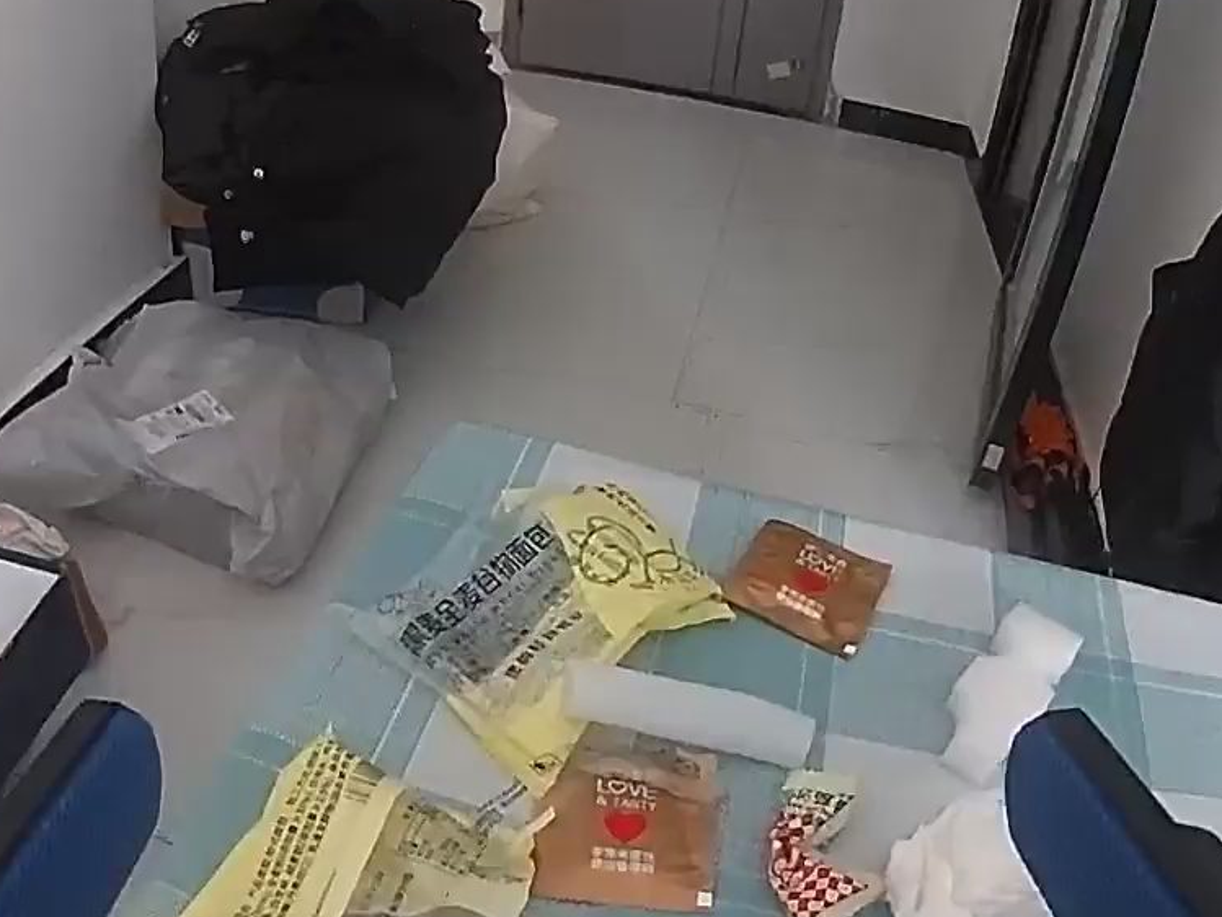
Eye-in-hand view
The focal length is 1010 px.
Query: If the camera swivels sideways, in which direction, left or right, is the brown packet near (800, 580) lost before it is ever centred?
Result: Left
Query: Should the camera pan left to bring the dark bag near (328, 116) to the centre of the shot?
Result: Yes
